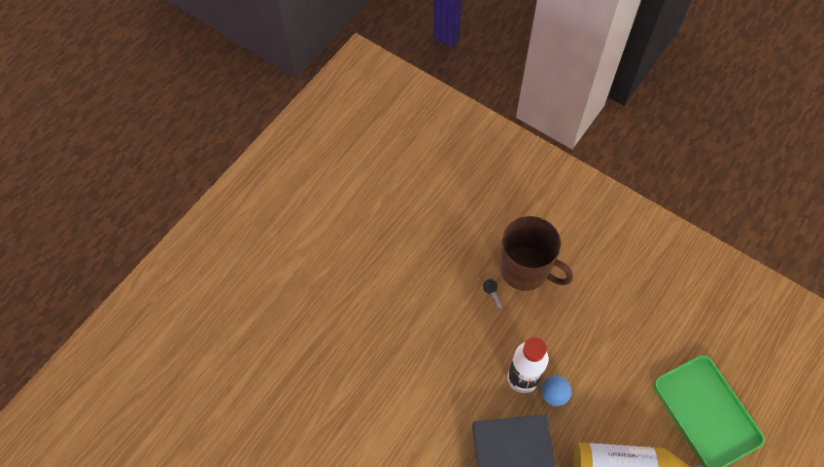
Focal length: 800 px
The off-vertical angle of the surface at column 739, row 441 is 90 degrees.
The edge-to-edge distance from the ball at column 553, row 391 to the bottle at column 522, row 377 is 0.6 cm.
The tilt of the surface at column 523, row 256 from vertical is 90 degrees.
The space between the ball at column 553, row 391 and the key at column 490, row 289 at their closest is 13.1 cm.
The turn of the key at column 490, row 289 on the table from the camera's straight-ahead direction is 28 degrees.
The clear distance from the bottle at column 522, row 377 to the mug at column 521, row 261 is 11.0 cm.
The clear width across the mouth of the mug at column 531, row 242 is 8.3 cm.
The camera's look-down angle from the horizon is 64 degrees.
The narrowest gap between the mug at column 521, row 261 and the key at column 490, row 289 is 1.4 cm.
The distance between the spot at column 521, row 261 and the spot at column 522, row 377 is 22.1 cm.
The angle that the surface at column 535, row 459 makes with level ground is 0 degrees.
